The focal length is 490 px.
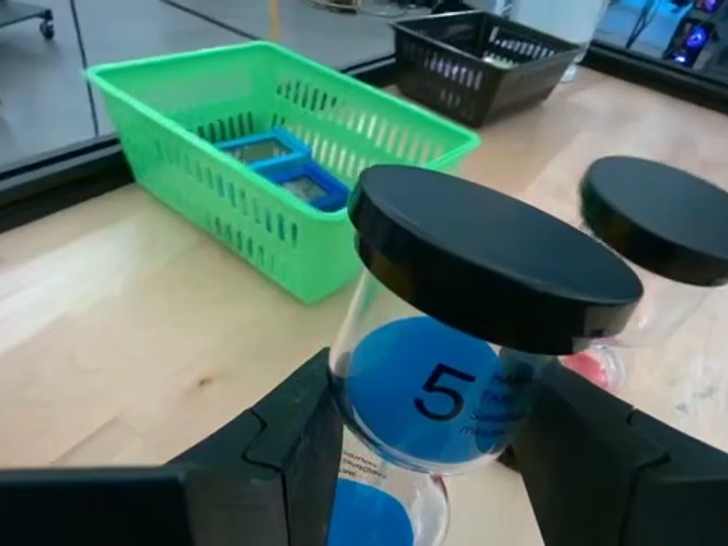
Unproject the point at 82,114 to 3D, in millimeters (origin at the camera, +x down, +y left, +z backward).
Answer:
(-620, 1100, -1942)

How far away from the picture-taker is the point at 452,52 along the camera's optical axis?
36.0cm

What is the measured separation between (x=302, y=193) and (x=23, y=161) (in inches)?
5.05

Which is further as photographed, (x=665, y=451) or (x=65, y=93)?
(x=65, y=93)

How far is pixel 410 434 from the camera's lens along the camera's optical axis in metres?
0.076

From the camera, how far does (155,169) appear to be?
229 mm

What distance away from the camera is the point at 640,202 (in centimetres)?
11.8

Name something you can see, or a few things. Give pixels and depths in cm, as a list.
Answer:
- blue sand timer (493, 273): 6.0 cm

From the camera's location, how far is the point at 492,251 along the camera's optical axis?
2.58 inches

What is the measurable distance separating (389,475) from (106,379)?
4.87 inches

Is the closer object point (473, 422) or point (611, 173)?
point (473, 422)

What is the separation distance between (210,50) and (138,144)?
0.073m

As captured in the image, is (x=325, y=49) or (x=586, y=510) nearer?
(x=586, y=510)

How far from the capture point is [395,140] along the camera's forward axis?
258 mm

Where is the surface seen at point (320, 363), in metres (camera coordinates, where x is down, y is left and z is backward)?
(0.018, 0.008, -0.096)

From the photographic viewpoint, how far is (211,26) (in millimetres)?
2981

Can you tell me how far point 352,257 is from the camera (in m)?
0.207
